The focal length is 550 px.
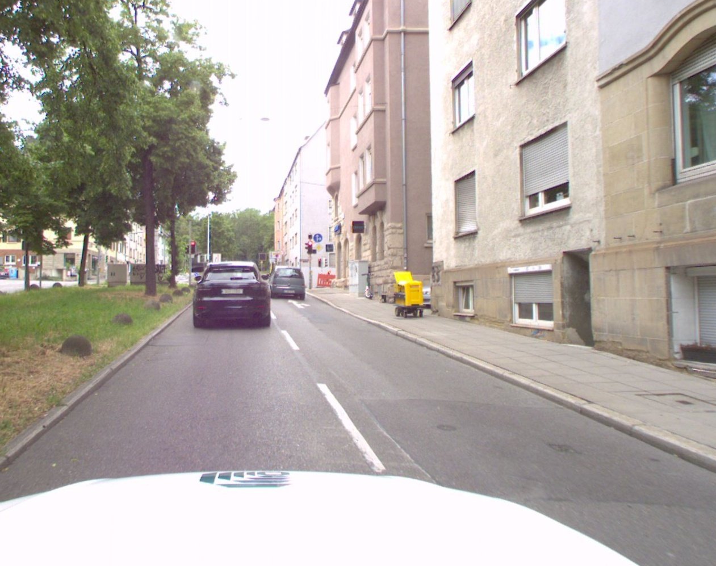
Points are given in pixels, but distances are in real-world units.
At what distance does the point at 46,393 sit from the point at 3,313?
23.6 ft

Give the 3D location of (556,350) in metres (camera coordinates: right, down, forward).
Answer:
(3.31, 1.15, 10.78)

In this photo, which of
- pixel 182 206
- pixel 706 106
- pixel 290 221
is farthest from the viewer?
pixel 290 221

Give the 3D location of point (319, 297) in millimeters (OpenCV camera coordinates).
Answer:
(-2132, 677, 27309)

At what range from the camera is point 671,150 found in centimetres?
972

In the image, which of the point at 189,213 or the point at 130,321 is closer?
the point at 130,321

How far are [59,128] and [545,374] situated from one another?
832cm

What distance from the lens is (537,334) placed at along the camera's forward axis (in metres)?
13.0

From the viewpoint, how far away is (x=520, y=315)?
14021 mm

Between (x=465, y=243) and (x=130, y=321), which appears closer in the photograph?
(x=130, y=321)

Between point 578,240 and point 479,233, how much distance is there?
4.42m

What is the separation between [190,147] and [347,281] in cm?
1570

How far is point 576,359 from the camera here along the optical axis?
10.0 meters

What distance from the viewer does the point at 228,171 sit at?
2934 centimetres

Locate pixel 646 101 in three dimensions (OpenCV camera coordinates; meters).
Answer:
(4.40, -2.88, 9.92)

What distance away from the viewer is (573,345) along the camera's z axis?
37.4 ft

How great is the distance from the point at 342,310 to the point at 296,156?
41.9 meters

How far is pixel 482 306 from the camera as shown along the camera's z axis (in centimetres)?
1562

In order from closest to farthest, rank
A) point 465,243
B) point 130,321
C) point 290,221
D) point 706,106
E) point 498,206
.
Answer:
point 706,106 < point 130,321 < point 498,206 < point 465,243 < point 290,221

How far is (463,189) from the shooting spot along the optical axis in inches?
677

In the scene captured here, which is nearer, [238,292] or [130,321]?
[130,321]

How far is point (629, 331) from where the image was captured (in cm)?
1032

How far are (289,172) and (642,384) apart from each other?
62911mm
